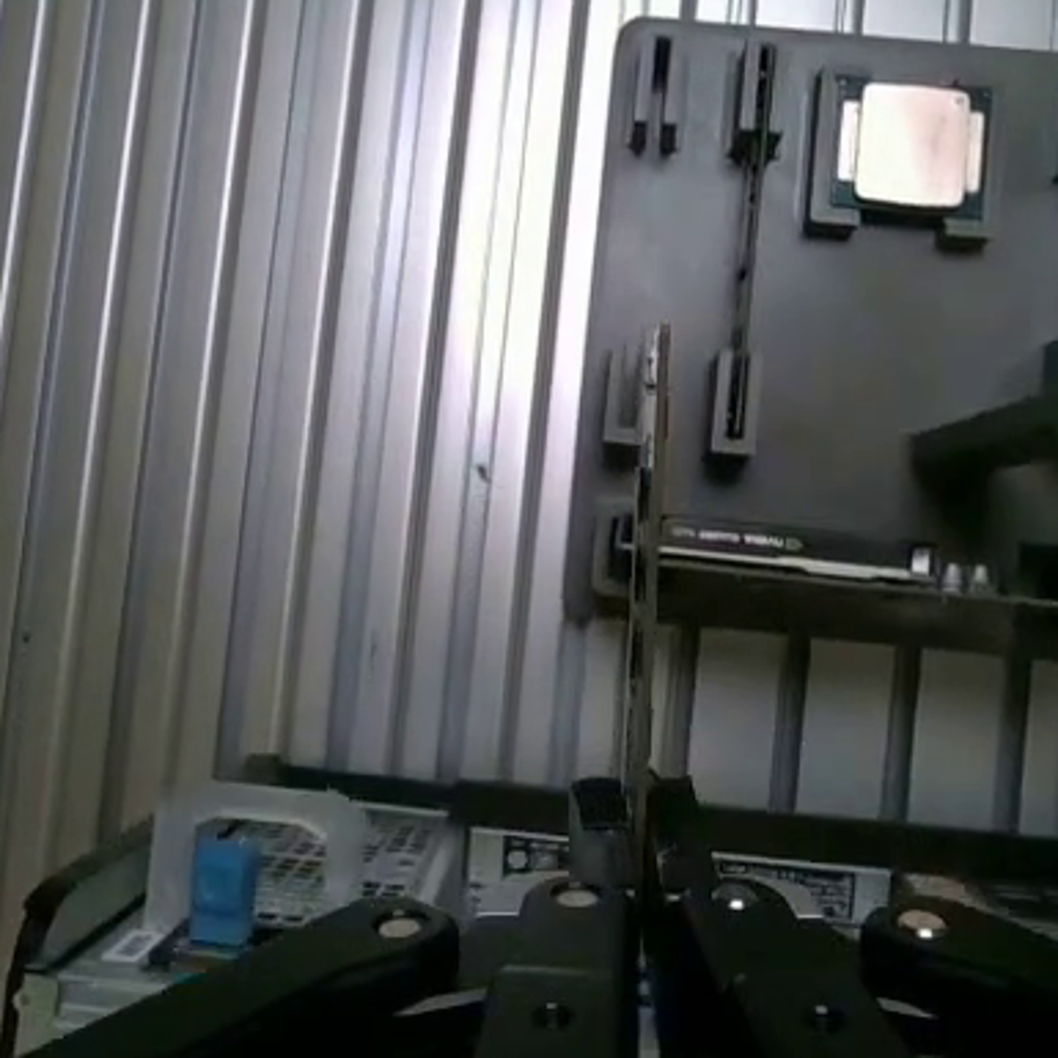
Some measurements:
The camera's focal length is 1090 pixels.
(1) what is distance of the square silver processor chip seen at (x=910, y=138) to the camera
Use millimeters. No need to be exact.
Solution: 372 millimeters.
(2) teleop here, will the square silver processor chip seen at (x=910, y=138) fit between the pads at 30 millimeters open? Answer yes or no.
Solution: No.
